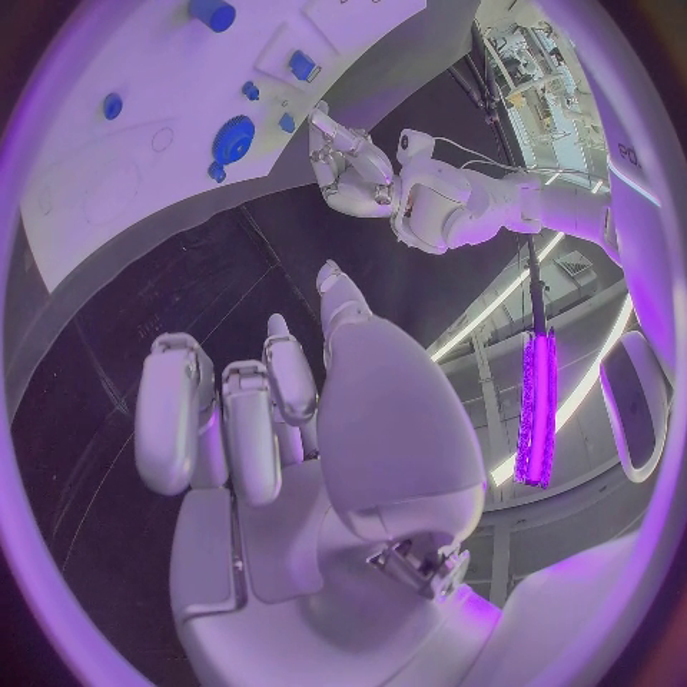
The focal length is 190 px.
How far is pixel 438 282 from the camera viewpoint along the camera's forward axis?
1085 mm

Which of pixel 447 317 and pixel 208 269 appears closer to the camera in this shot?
pixel 208 269

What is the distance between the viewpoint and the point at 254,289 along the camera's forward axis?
0.819 m

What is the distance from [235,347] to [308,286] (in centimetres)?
45.5

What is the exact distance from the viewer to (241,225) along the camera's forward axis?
0.759m

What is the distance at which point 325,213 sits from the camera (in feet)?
2.807

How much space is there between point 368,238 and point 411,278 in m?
0.327

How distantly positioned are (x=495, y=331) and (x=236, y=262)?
3.601 metres

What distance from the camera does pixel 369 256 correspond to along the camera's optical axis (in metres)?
0.987

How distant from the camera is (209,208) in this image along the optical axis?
0.269 metres

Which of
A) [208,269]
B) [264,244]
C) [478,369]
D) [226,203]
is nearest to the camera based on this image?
[226,203]

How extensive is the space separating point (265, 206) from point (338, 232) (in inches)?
14.71

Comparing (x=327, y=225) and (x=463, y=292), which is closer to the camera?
(x=327, y=225)

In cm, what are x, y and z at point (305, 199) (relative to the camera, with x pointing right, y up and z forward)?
(-14.9, 54.6, 81.3)

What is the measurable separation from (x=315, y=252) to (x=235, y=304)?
0.445 meters

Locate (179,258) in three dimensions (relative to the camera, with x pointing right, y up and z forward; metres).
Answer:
(-0.589, 0.255, 0.553)

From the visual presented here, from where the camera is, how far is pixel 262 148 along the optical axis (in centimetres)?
24.7

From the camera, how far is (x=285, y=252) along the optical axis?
91.6 centimetres

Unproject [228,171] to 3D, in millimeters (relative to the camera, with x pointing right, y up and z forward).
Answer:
(-171, 217, 229)

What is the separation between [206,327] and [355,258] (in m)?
0.759

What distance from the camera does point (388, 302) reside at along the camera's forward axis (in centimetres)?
111.8

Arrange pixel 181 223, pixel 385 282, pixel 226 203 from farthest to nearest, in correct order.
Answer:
pixel 385 282 → pixel 226 203 → pixel 181 223

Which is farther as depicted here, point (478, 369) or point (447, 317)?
point (478, 369)
